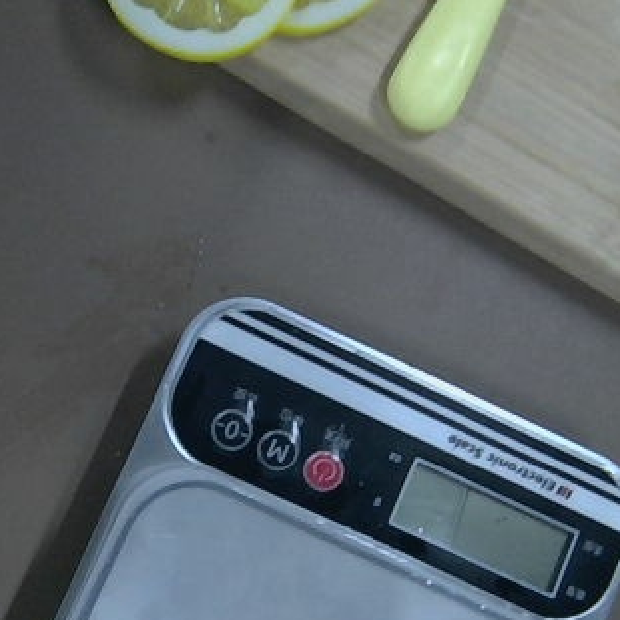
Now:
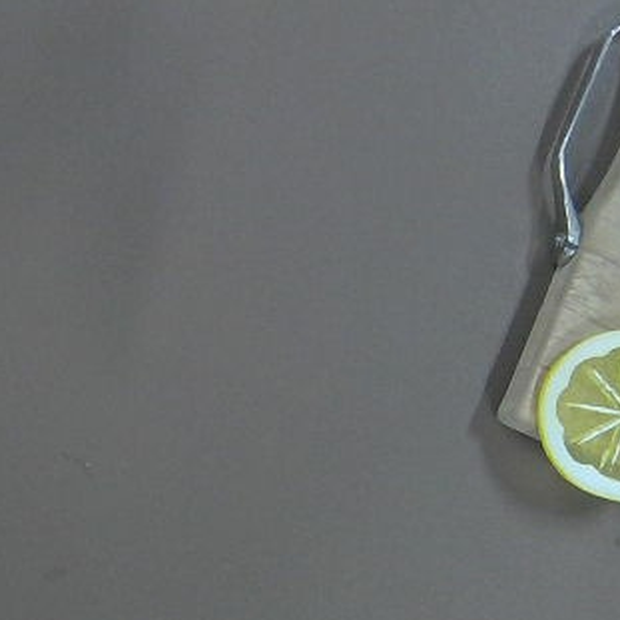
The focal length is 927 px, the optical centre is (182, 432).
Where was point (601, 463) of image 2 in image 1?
[165, 9]
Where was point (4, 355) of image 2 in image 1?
out of view
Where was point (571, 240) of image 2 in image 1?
out of view
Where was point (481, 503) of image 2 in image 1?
[50, 73]
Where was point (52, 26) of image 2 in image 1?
out of view
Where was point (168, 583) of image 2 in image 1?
out of view
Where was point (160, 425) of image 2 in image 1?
out of view
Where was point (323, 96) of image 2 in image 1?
out of view
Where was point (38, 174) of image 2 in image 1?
out of view
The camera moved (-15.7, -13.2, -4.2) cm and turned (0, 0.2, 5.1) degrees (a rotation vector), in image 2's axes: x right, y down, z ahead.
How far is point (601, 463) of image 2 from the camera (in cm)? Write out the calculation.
In image 1: (165, 9)
Lens distortion: small
Corrected for the turn = (165, 9) rotated by (0, -0.2, -5.1) degrees = (124, 12)
Disparity in x = 124 - 601 = -477 px
Pixels from centre = 124 - 182 = -58 px
Depth = (focal length * move right - pixels from centre * move ahead) / disparity = (927 * (-15.7) - (-58) * (-4.2)) / (-477) = (-14553.9 - 243.6) / (-477) = -14797.5 / (-477) = 31.0 cm
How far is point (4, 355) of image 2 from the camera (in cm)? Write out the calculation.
In image 1: out of view, so can't triangulate
Depth by eye: about 31.5 cm
